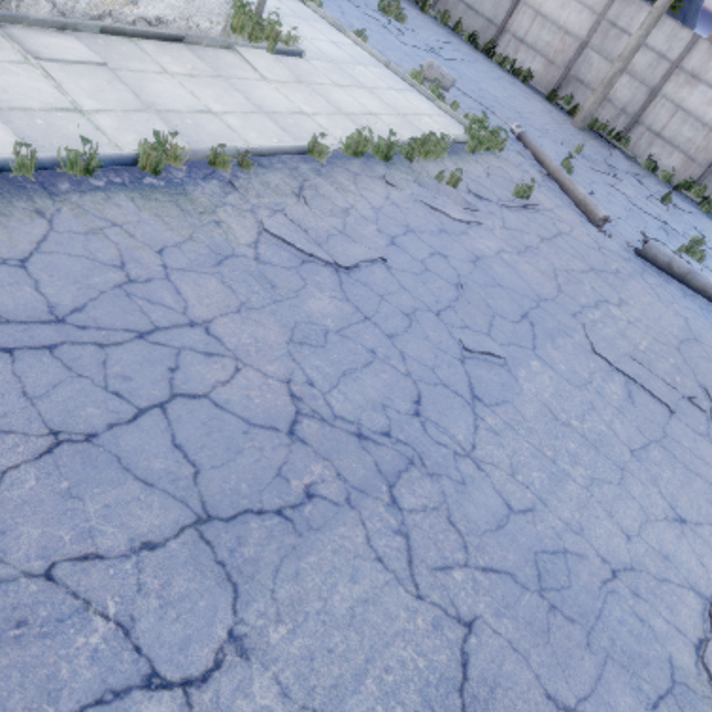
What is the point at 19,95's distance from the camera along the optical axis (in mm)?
6803

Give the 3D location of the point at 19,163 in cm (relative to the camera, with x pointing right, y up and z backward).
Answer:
(-313, 179, -574)

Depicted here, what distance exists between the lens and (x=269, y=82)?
34.1 ft

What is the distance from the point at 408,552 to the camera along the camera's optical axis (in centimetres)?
461

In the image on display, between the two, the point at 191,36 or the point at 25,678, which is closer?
the point at 25,678

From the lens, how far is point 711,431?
326 inches

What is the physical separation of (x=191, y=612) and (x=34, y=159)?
4575 mm

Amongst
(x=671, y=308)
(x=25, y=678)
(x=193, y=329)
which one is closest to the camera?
(x=25, y=678)

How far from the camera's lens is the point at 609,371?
823 cm

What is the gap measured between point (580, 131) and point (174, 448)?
19.0 m

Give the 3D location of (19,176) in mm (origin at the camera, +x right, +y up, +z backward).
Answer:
(-3173, 1689, -5814)

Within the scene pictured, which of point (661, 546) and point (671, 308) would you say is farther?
point (671, 308)

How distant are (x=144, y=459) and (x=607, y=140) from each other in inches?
802

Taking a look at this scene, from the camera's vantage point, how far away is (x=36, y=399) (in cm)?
420

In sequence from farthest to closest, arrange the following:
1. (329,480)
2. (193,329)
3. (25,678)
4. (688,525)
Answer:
(688,525)
(193,329)
(329,480)
(25,678)

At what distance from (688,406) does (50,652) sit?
8.33 m

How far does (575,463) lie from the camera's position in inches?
250

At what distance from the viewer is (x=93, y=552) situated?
363cm

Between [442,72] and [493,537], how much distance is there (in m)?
12.6

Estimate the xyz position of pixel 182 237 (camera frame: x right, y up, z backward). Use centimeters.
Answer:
(-177, 121, -623)

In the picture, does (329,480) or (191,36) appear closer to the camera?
(329,480)

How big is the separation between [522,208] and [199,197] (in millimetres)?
6818

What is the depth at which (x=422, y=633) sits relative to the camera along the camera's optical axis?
4162mm
